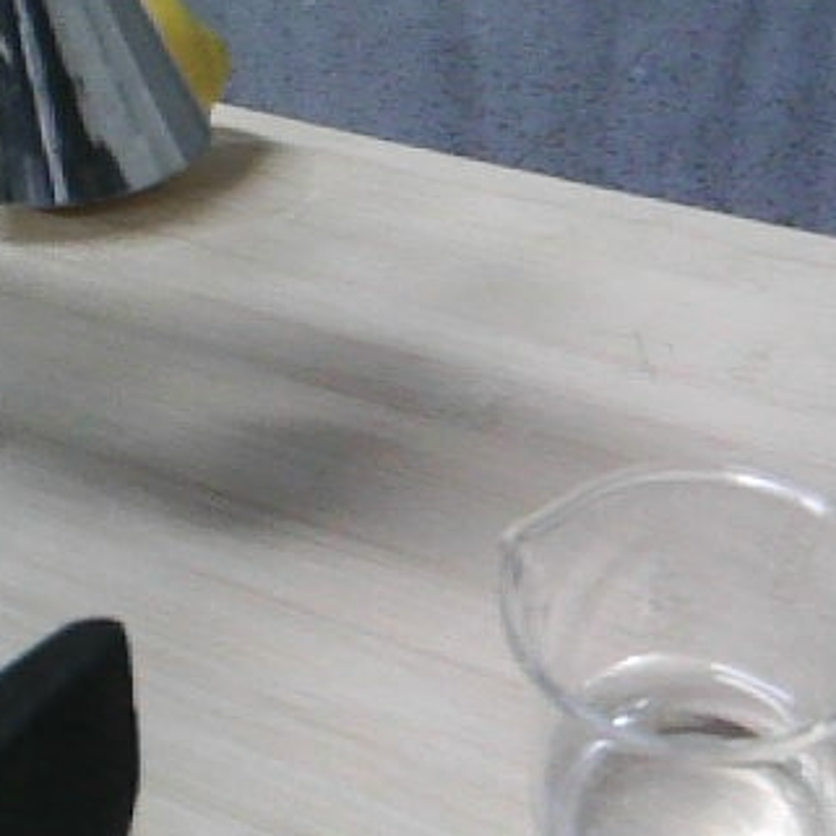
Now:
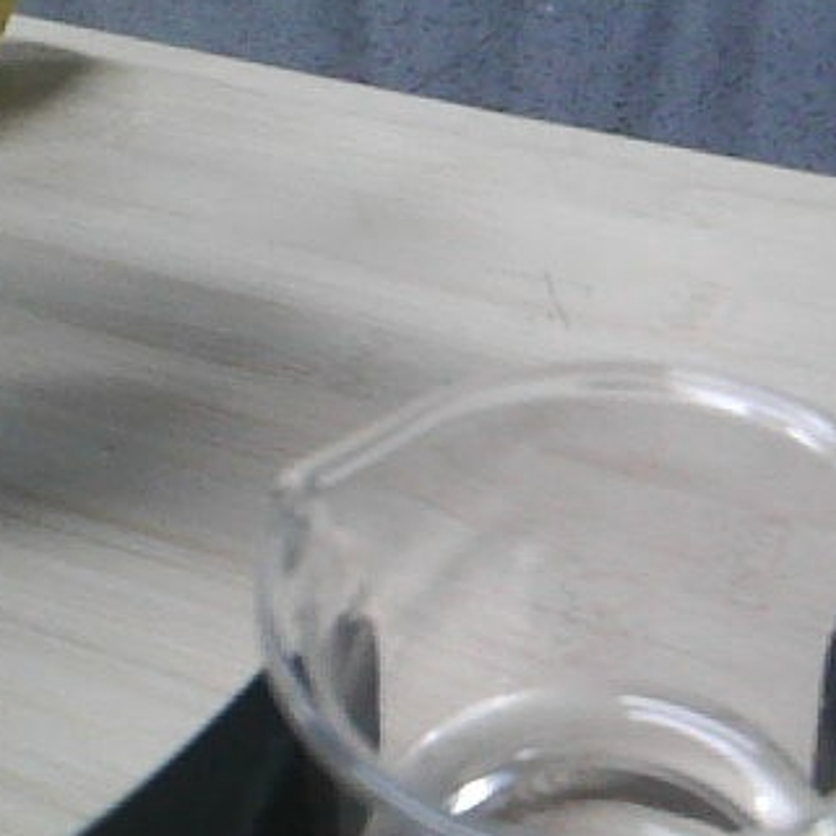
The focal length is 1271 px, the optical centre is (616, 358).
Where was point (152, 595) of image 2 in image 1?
[361, 584]
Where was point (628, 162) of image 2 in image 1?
[705, 231]
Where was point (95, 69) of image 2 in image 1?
[272, 151]
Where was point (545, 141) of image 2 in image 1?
[636, 213]
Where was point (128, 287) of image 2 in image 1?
[319, 345]
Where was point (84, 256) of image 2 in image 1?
[283, 318]
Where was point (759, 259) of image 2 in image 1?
[808, 319]
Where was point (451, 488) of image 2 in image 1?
[581, 529]
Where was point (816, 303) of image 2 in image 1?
out of view
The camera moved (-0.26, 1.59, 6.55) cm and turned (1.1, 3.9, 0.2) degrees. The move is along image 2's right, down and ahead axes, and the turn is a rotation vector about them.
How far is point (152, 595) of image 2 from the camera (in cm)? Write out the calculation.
Match in image 1: (361, 584)
Lens distortion: small
Without the rotation = (361, 584) rotated by (-1.1, -3.9, -0.2) degrees = (269, 614)
Disparity in x = 269 - 152 = 117 px
Pixels from centre = 269 - 616 = -347 px
Depth = (focal length * move right - pixels from centre * move ahead) / disparity = (1271 * (-0.26) - (-347) * 6.55) / 117 = (-330.46 - (-2272.85)) / 117 = 1942.39 / 117 = 16.6 cm
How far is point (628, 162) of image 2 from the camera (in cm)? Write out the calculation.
Match in image 1: (705, 231)
Lens distortion: small
Without the rotation = (705, 231) rotated by (-1.1, -3.9, -0.2) degrees = (618, 256)
Disparity in y = 256 - 162 = 94 px
Pixels from centre = 256 - 358 = -102 px
Depth = (focal length * move down - pixels from centre * move ahead) / disparity = (1271 * 1.59 - (-102) * 6.55) / 94 = (2020.89 - (-668.1)) / 94 = 2688.99 / 94 = 28.6 cm
